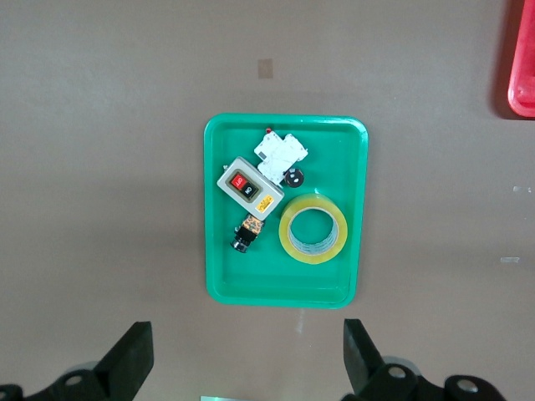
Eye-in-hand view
the tape left or right of hand:
right
lens-to-green tray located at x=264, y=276 distance (cm):
59.6
axial distance tip to the tape (cm):
36.9
